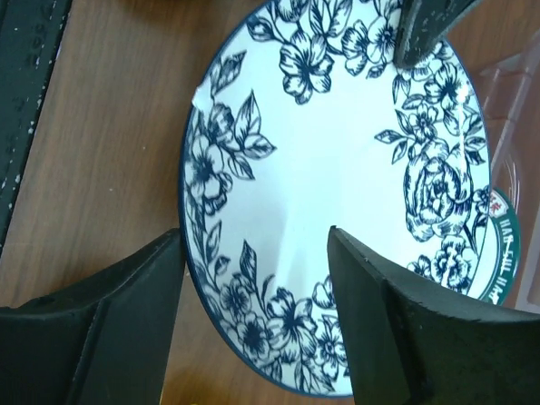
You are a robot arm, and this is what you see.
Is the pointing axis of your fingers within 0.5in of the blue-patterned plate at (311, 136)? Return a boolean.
False

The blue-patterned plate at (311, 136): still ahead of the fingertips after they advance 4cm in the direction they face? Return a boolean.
True

